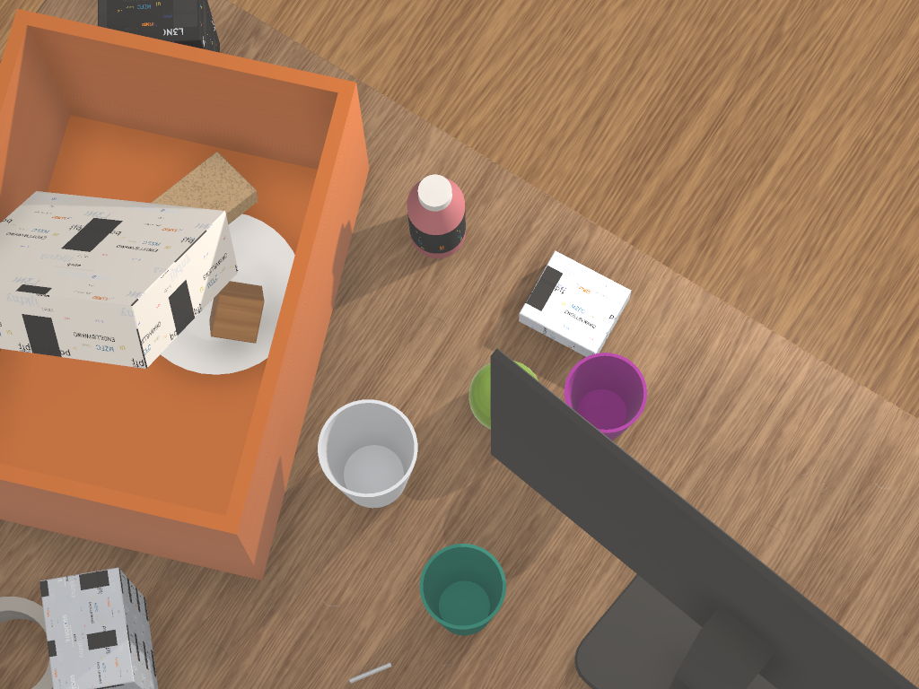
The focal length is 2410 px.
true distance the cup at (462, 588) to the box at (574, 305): 0.28 metres
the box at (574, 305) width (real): 0.08 metres
